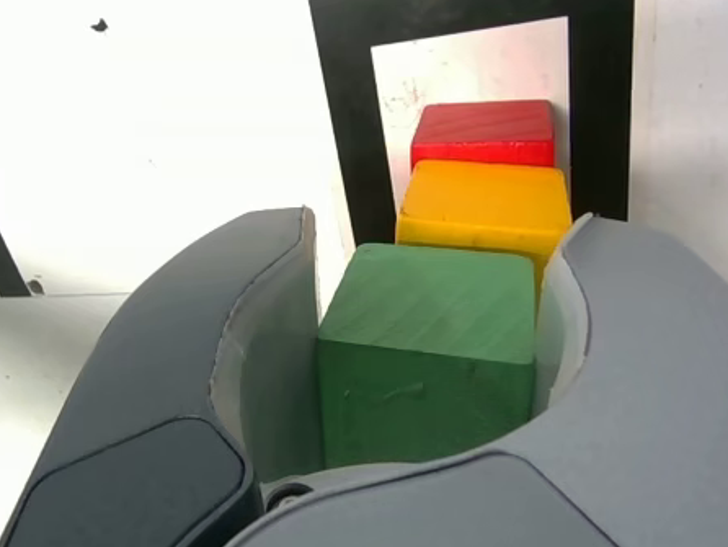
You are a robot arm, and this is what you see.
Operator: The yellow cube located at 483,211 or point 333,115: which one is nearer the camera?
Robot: That would be the yellow cube located at 483,211.
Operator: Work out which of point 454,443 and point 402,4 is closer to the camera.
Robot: The closer one is point 454,443.
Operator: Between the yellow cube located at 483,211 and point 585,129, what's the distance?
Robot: The distance is about 7.9cm.
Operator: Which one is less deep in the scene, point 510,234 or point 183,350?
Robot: Looks like point 183,350.
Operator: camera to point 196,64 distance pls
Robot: Its depth is about 22.6cm.
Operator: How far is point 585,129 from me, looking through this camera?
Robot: 21.3cm or so.
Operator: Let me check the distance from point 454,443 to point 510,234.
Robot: The distance is about 5.1cm.
